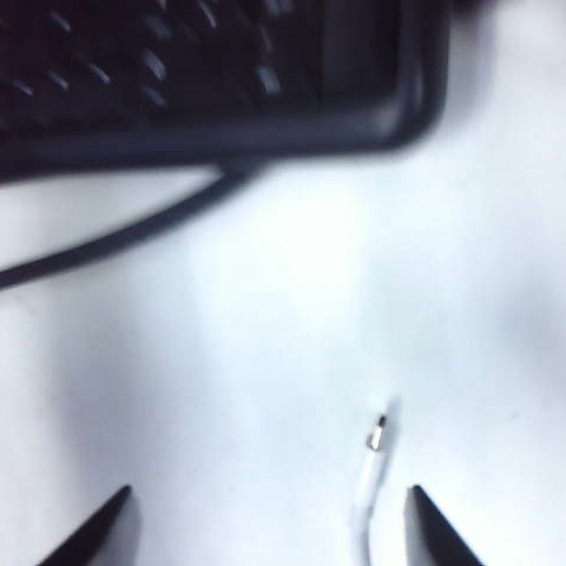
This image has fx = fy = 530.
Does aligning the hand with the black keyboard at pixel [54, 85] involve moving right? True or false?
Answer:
false
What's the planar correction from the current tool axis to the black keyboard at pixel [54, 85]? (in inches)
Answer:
Left: 3.1 in / up: 1.8 in.
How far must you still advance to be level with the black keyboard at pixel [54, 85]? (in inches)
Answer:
4.5 in.
